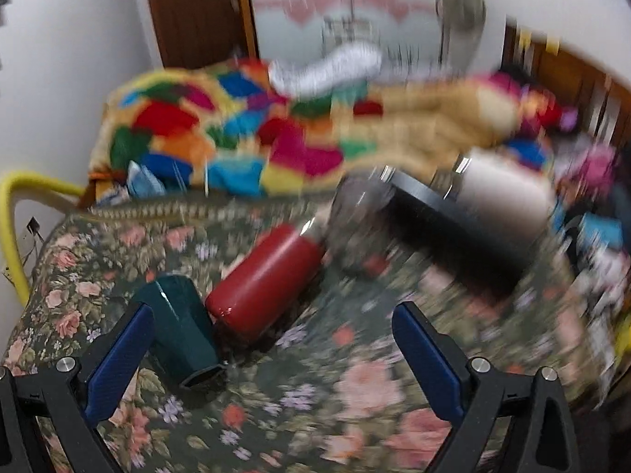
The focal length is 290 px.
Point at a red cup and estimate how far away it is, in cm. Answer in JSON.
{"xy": [268, 277], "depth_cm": 24.0}
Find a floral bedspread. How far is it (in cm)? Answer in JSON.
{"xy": [296, 412], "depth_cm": 20.4}
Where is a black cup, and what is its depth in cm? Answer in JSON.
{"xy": [458, 236], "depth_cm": 24.6}
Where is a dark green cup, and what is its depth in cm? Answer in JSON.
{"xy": [180, 333], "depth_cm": 20.9}
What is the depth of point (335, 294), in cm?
27.7
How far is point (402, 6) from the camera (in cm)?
147.5
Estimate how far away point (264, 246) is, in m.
0.26
